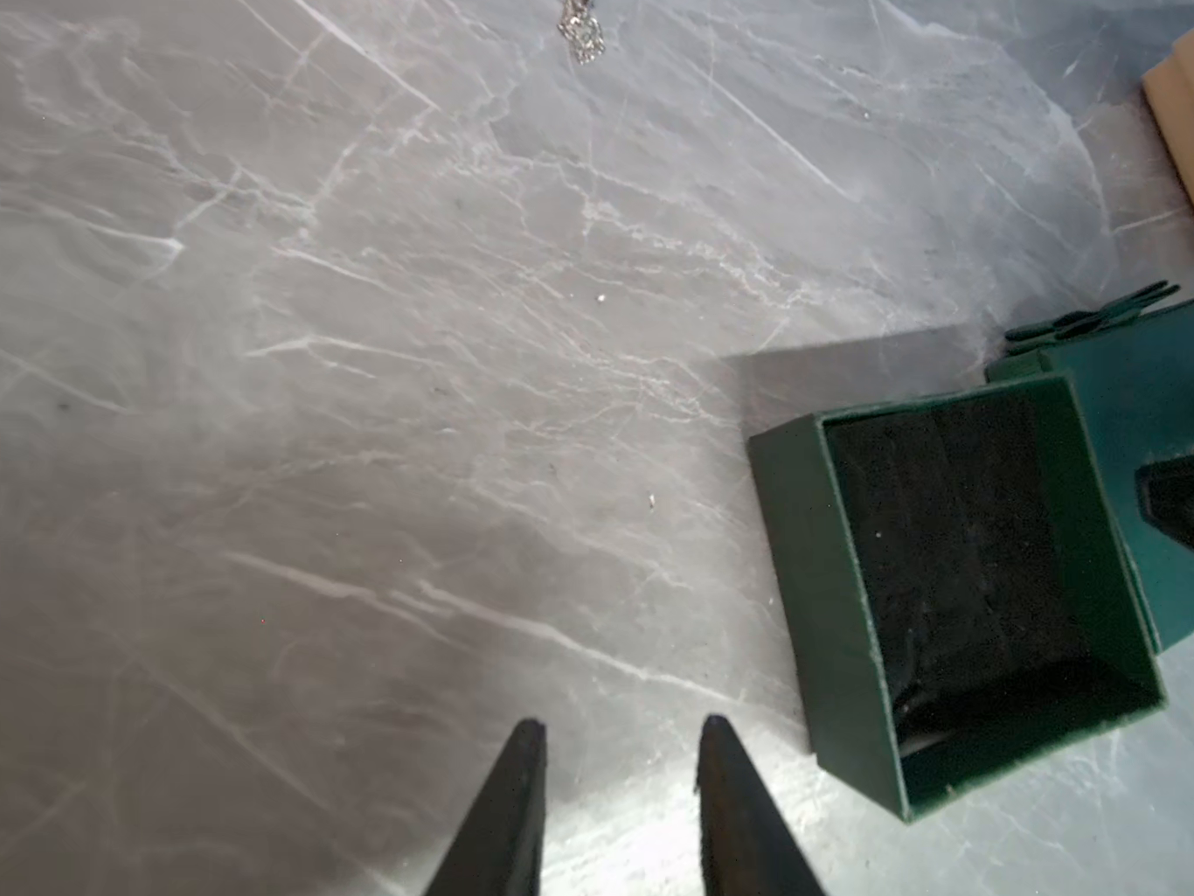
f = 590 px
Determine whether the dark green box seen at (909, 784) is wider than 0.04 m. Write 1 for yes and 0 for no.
1
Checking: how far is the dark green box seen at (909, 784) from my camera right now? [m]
0.13 m.
